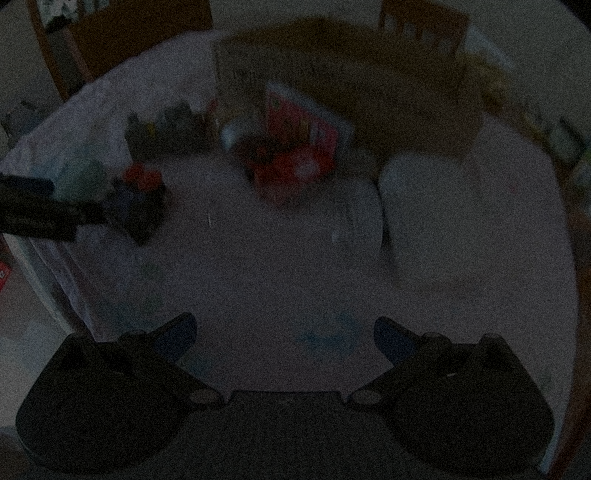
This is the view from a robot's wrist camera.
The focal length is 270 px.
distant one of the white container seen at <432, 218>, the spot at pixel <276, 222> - the spot at pixel <276, 222>
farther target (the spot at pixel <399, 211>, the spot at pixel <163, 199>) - the spot at pixel <163, 199>
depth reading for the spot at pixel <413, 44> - 285 millimeters
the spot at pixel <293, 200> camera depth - 187 millimeters
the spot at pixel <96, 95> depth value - 293 millimeters
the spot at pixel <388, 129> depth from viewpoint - 197 millimeters
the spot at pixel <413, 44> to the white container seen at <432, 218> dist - 333 millimeters
